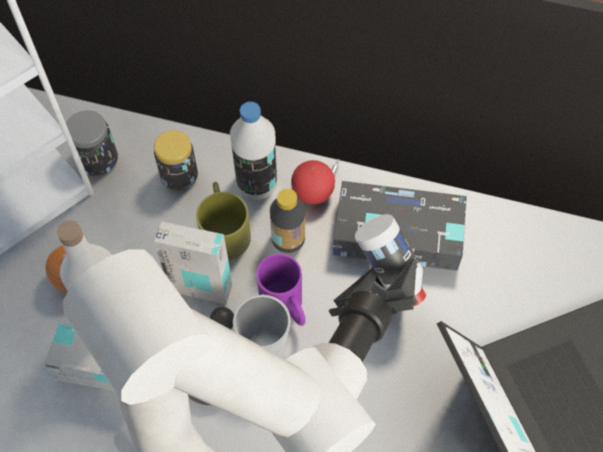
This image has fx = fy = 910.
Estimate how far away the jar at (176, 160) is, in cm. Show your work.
Physical span ≈ 10.5 cm
Opposite edges: (168, 131), (184, 189)
Apparent span = √((184 − 168)² + (189 − 131)²) = 60 px
Distance from the camera = focal length × physical span ÷ apparent span = 910 × 10.5 ÷ 60 = 159.2 cm
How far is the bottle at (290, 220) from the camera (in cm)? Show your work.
Physical span ≈ 5.3 cm
Opposite edges: (270, 220), (304, 220)
Apparent span = 304 − 270 = 34 px
Distance from the camera = focal length × physical span ÷ apparent span = 910 × 5.3 ÷ 34 = 141.9 cm
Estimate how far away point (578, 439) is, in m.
1.32
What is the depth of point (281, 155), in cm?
156.5
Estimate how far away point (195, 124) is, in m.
2.15
